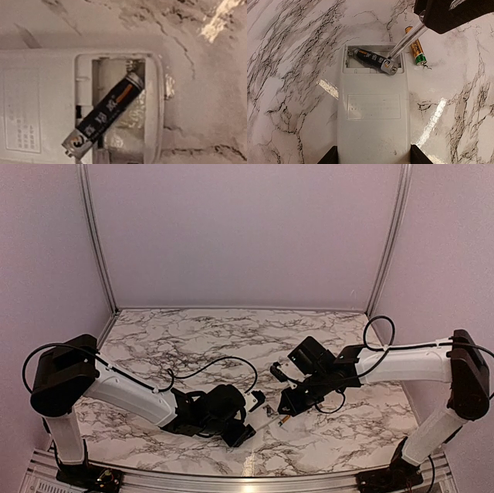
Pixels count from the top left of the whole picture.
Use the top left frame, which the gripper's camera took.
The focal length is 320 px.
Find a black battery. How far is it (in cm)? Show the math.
Pixel: (104, 115)
Endpoints: (67, 153), (138, 76)
Size in pixels = sqrt((138 - 67)^2 + (153 - 76)^2) = 105 px
True size: about 4.2 cm
Depth = focal length * true size / size in pixels = 320 * 4.2 / 105 = 12.8 cm
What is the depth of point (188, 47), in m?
0.13
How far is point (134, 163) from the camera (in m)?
0.14
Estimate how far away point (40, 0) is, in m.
0.15
